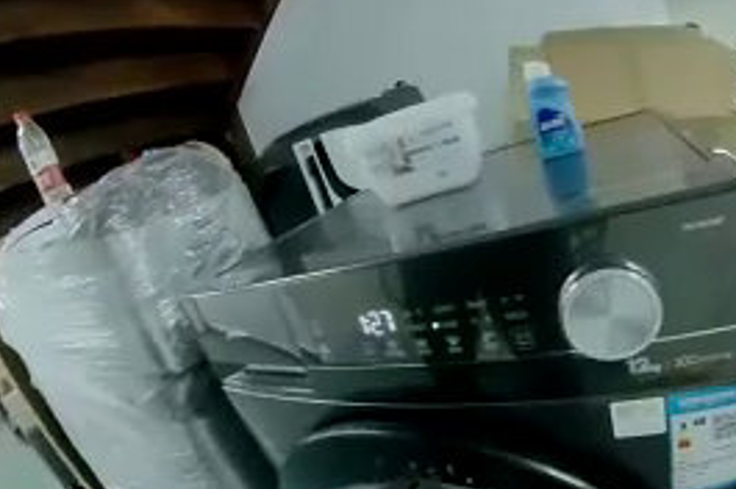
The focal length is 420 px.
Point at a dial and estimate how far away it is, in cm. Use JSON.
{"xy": [606, 304], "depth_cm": 24.4}
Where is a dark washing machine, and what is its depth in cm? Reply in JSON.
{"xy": [559, 348], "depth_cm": 28.4}
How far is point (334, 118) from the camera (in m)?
1.26
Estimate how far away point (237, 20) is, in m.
1.52
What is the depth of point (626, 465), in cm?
30.1
